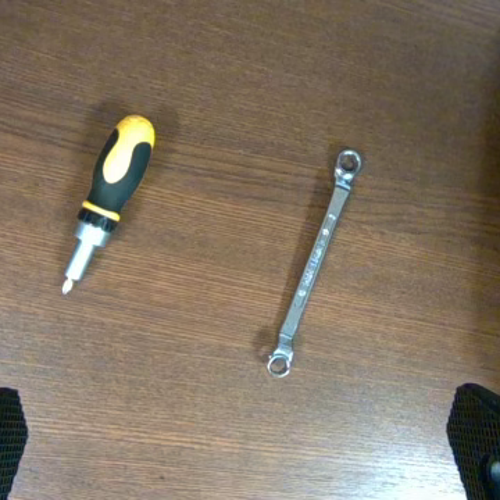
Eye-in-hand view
Prompt: Is the silver wrench right of the gripper or left of it?
Response: right

Prompt: Ignoring left-right and up-down, how far ahead of the fingers along the approach axis is the yellow-black screwdriver? (Unit: mm) Just the number.
Response: 192

Prompt: Estimate the camera's range to the silver wrench. (Unit: mm) Just the number.
Response: 310

Prompt: By how much, and which way, is the yellow-black screwdriver off to the side of the gripper? (Unit: mm) Just the number. Count right as positive.
Response: -78

